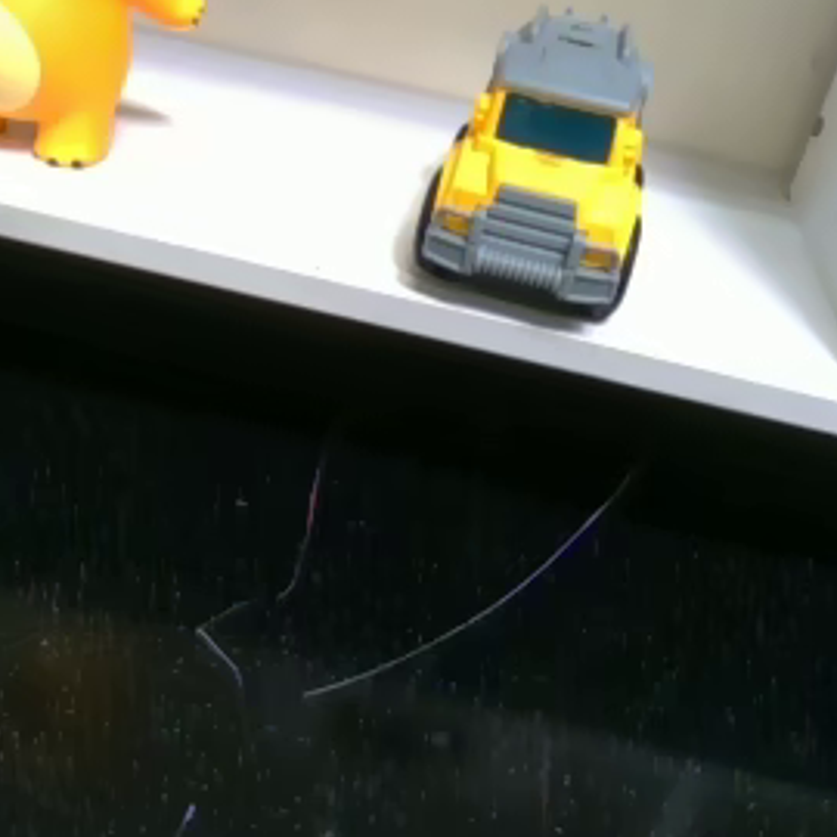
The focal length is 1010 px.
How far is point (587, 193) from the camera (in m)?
0.271
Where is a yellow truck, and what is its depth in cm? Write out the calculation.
Location: (534, 193)
Endpoints: (462, 132), (641, 180)
Span in the image = √((641 - 462)² + (180 - 132)²) = 185 px
True span ≈ 5.2 cm
Depth = focal length × true span / span in the image = 1010 × 5.2 / 185 = 28.4 cm
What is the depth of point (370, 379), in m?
0.430
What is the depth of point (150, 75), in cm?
41.5
